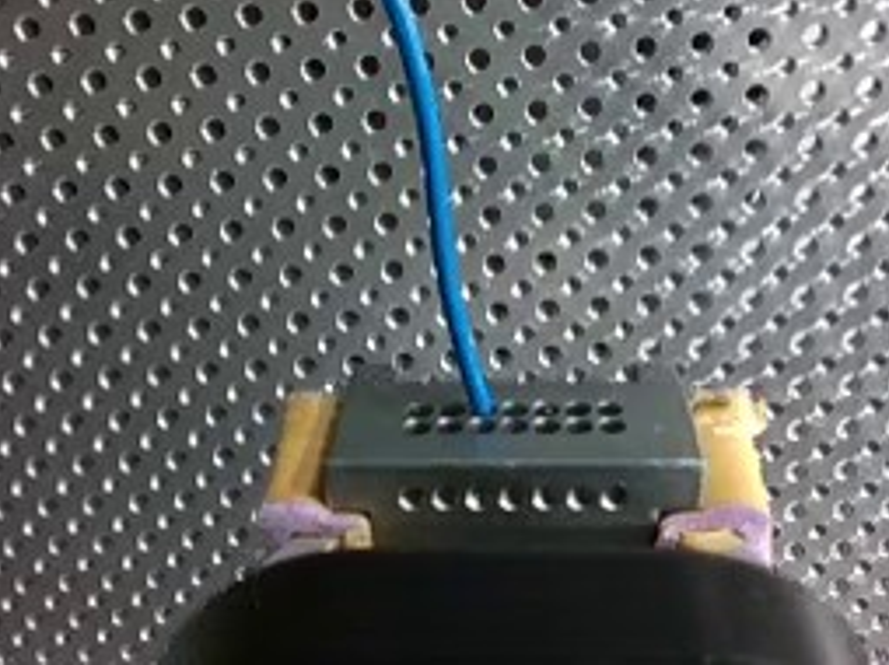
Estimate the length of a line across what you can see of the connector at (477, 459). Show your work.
Actual span: about 4.1 cm
Edge pixels: (324, 454), (702, 468)
Span in the image = sqrt((702 - 324)^2 + (468 - 454)^2) = 378 px
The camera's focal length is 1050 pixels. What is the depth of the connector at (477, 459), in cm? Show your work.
Distance from the camera = focal length * actual span / span in the image = 1050 * 4.1 / 378 = 11.4 cm
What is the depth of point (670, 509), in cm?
11.2
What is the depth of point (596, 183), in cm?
39.7
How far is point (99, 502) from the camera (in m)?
0.459
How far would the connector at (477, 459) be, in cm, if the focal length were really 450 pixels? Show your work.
Distance from the camera = focal length * actual span / span in the image = 450 * 4.1 / 378 = 4.9 cm
